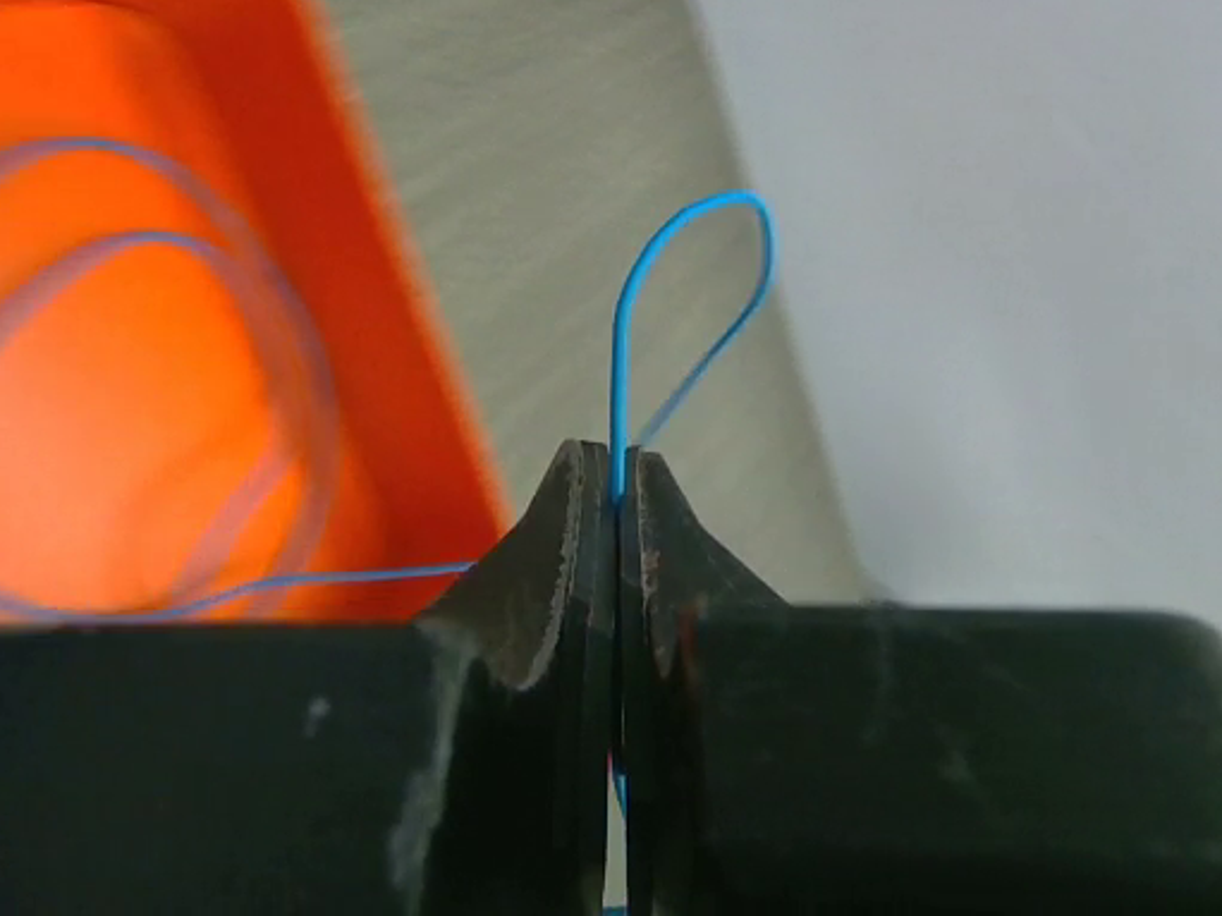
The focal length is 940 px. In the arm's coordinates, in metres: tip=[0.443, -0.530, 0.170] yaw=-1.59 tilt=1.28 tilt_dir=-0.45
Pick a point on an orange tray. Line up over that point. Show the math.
Orange tray: at (118, 419)
Going straight down, the gripper lands at: (152, 480)
Offset right in the image ≈ -0.010 m
Offset up in the image ≈ 0.014 m
Image right, in the arm's axes = (cos(yaw), sin(yaw)) = (cos(-1.59), sin(-1.59)) = (-0.019, -1.000)
Image up, in the arm's axes = (-sin(yaw), cos(yaw)) = (1.000, -0.019)
Move = offset right × image right + offset up × image up = -0.010 × (-0.019, -1.000) + 0.014 × (1.000, -0.019) = (0.014, 0.010) m
Goal = tip + move = (0.443, -0.530) + (0.014, 0.010) = (0.457, -0.520) m
Length of the move = √(0.014² + 0.010²) = 0.017 m
Already lined up (within 0.02 m)? 0.017 < 0.02, so yes
